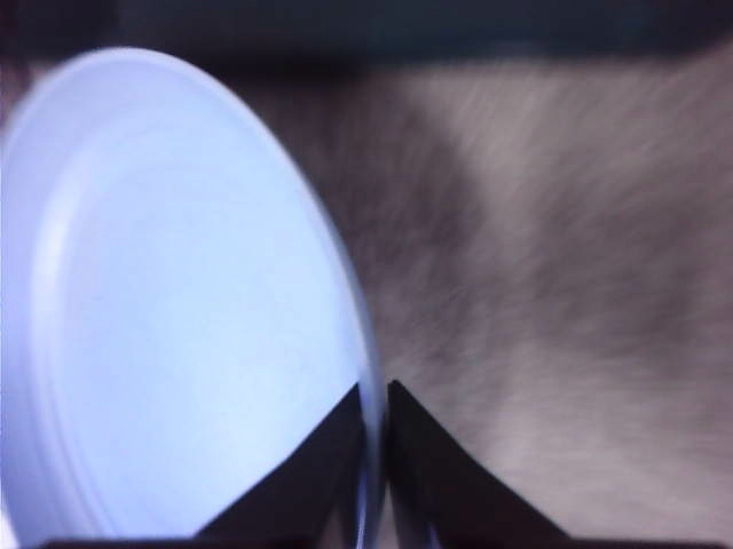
Can you tell how far the spot at pixel (604,56) is from the camera?
=> The camera sees the spot at pixel (604,56) at a depth of 12.4 centimeters.
Quick check: how far is the spot at pixel (661,85) from the spot at pixel (450,138)?
=> The 3D distance between the spot at pixel (661,85) and the spot at pixel (450,138) comes to 5.2 centimeters.
Guess how far the spot at pixel (661,85) is from the lens.
=> Looking through the camera, the spot at pixel (661,85) is about 12.3 centimeters away.
Find the depth of the spot at pixel (589,33).
=> In camera coordinates, the spot at pixel (589,33) has a depth of 12.4 centimeters.
Work out whether the spot at pixel (31,63) or the spot at pixel (651,238) is the more distant one.
=> Comparing how far the spot at pixel (31,63) and the spot at pixel (651,238) are from the camera, the farther is the spot at pixel (31,63).
does the camera sit more than 30 centimeters from the spot at pixel (450,138)
Yes or no?
=> No.
